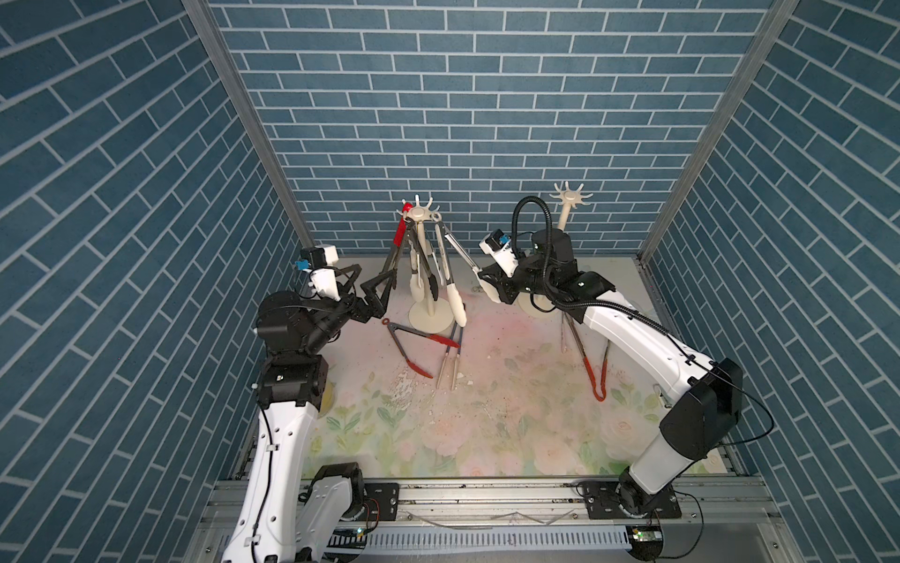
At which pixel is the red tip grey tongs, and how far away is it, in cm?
(444, 340), 100.2 cm
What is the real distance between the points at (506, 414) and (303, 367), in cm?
54.3
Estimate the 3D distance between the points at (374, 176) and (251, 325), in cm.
53.3
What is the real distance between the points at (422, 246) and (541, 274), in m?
0.32
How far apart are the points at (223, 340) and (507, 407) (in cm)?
69.7
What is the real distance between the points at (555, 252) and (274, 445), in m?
0.50
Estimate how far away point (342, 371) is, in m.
0.95
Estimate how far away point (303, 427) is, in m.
0.47
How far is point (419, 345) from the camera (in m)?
1.01
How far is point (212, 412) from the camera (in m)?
0.76
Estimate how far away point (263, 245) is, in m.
0.96
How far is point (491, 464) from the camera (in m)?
0.81
